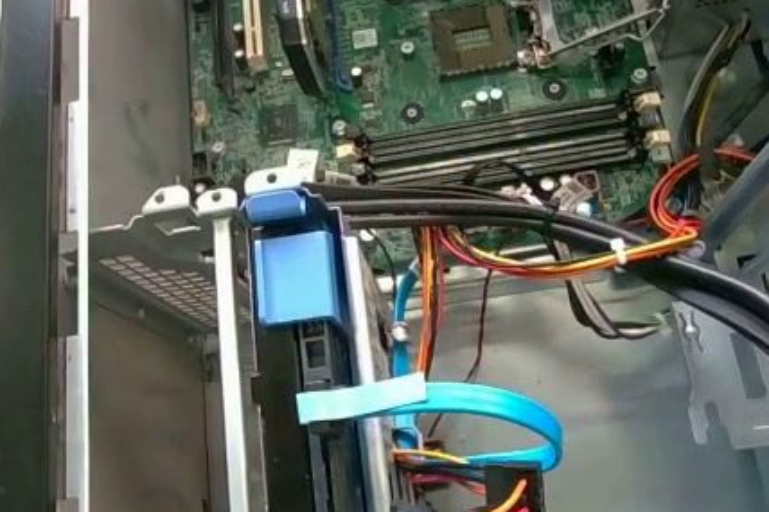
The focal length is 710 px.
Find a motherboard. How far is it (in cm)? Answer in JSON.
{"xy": [421, 17], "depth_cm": 39.2}
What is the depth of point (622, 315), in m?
0.346
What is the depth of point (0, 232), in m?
0.207
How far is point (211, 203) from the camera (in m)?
0.219
